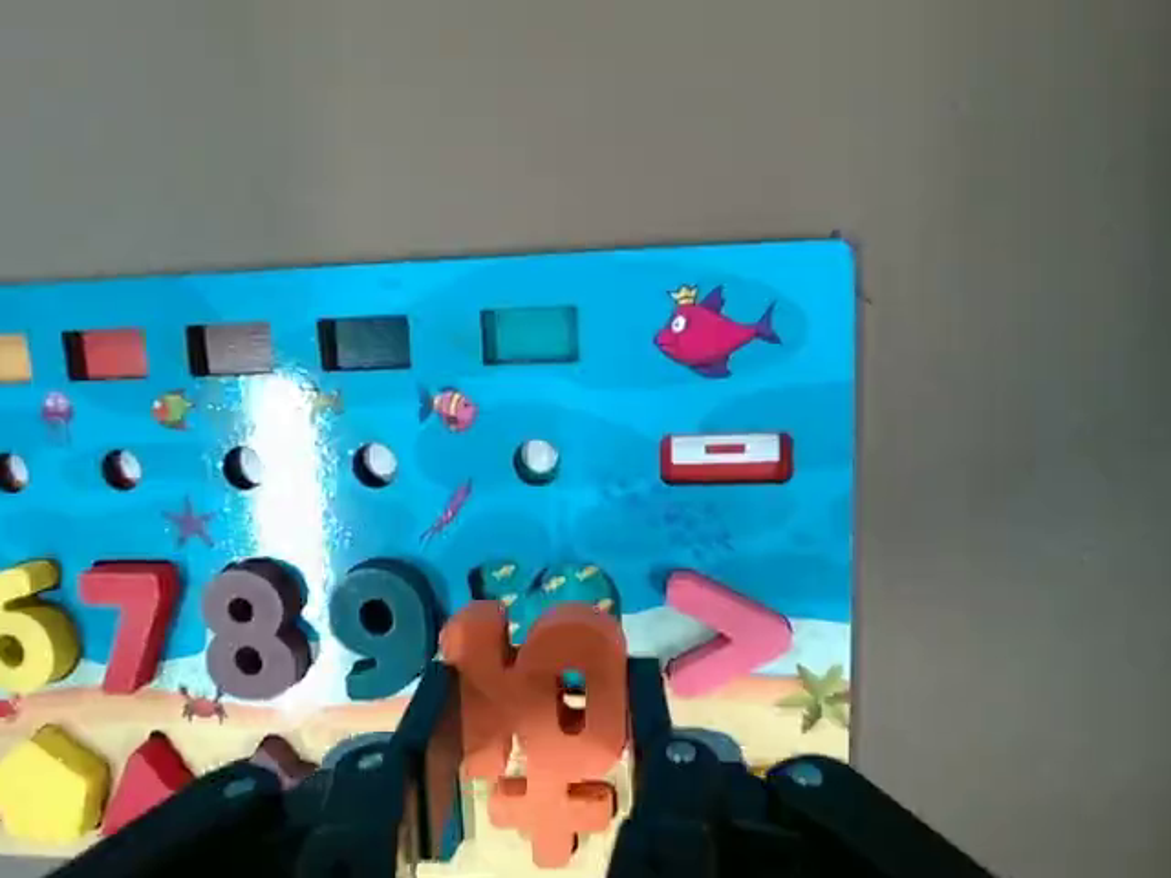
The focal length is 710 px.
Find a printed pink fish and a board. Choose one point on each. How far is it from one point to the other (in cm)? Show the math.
Printed pink fish: at (449, 403), depth: about 18.8 cm
Board: at (269, 471), depth: about 19.7 cm
Offset across the image: about 5.5 cm
Depth offset = 19.7 - 18.8 = 0.9 cm
Straight-line distance = sqrt(offset across the image^2 + depth offset^2) = sqrt(5.5^2 + 0.9^2) = 5.6 cm
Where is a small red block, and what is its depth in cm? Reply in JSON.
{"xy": [156, 772], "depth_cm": 21.1}
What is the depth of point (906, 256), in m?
0.17
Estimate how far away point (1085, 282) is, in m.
0.17
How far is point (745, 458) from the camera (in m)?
0.18
